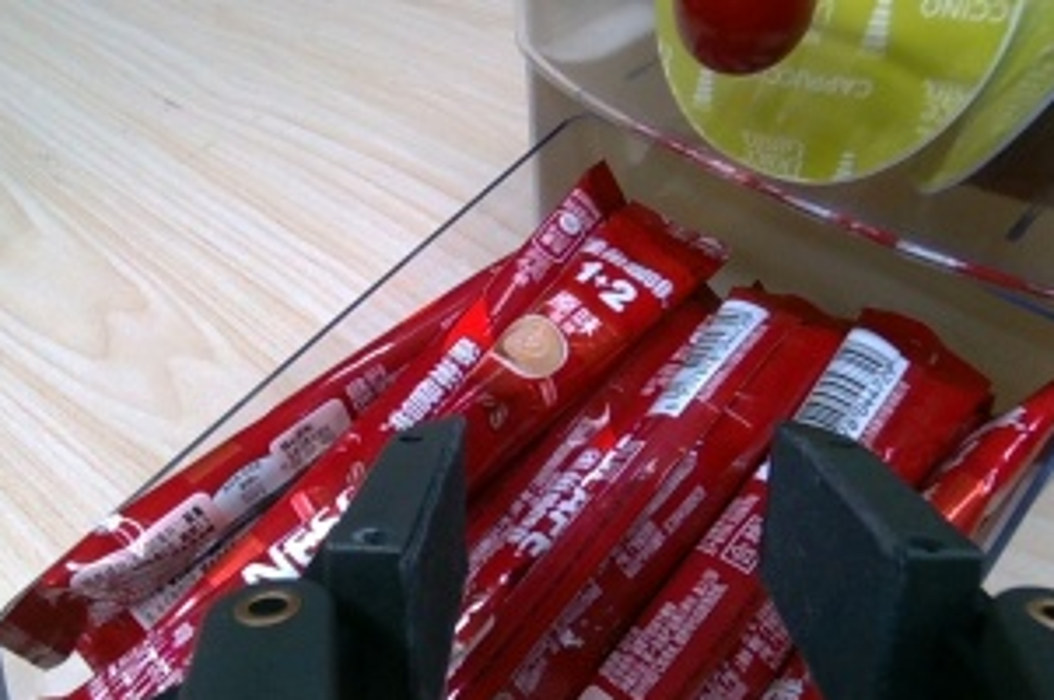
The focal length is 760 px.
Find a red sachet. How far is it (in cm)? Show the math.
Pixel: (901, 393)
Endpoints: (837, 357), (962, 435)
Size in the image = √((962 − 837)² + (435 − 357)²) = 147 px
True size ≈ 2.4 cm
Depth = focal length × true size / size in the image = 760 × 2.4 / 147 = 12.4 cm
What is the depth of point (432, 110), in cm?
33.5
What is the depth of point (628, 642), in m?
0.119
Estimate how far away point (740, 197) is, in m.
0.153
